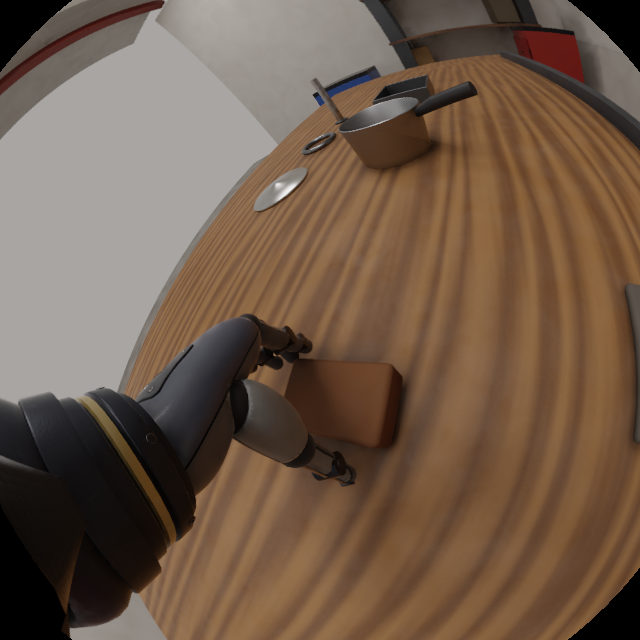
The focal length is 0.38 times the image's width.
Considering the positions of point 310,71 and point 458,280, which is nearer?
point 458,280

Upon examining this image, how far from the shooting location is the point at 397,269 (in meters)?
0.238

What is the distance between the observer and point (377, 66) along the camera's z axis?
1826 mm

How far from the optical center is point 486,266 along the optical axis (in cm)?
18.3

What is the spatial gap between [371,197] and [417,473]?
343mm

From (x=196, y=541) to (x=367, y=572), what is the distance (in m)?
0.235

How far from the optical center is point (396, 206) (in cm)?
28.5

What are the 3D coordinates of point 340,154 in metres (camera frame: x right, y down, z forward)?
(0.048, -0.384, 0.474)

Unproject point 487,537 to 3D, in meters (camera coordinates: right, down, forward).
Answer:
(0.112, 0.145, 0.087)

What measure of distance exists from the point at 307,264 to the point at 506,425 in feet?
0.946

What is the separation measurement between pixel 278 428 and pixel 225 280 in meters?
0.408

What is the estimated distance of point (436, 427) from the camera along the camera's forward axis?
0.151m

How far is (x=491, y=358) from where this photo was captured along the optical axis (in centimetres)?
15.0

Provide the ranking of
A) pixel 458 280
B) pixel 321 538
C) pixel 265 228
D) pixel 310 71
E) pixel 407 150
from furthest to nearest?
pixel 310 71 > pixel 265 228 > pixel 407 150 > pixel 458 280 > pixel 321 538

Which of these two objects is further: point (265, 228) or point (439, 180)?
point (265, 228)

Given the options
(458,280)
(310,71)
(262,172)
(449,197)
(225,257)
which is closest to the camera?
(458,280)

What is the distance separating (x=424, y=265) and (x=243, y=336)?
18.7 cm

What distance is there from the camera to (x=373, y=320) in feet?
0.740

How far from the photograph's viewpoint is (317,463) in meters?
0.120

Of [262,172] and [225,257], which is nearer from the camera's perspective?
[225,257]

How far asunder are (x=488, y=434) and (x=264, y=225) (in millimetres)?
500

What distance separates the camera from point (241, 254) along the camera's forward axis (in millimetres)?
464

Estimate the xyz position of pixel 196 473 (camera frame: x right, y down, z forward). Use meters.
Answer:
(-0.039, 0.048, 0.060)
